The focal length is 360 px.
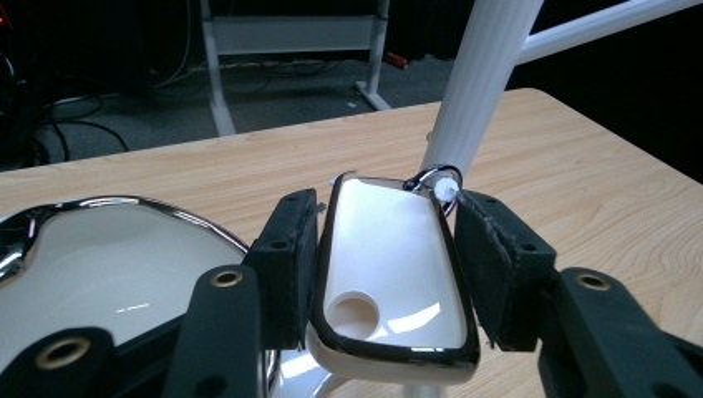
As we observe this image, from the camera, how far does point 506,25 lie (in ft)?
0.383

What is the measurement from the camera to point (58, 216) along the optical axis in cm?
13.7

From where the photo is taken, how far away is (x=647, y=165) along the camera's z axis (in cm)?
44.1

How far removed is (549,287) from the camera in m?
0.072

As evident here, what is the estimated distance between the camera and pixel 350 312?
0.275 feet

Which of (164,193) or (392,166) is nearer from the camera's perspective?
(164,193)

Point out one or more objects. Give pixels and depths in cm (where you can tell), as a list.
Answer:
- white tag (390, 266): 9.4 cm
- small metal ring (431, 176)

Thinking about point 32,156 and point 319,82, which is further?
point 319,82

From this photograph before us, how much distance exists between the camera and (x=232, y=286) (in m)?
0.065

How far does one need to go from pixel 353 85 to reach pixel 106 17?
1.127m

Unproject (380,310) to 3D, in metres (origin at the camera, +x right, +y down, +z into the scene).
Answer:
(0.007, 0.026, 0.084)

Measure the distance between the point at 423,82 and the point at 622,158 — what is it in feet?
5.913

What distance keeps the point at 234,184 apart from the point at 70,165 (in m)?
0.152

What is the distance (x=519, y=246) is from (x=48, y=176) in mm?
390

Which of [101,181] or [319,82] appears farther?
[319,82]

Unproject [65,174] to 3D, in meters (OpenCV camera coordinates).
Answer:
(-0.257, -0.022, 0.320)

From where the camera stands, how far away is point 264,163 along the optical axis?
363 mm

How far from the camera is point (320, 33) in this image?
1.595m
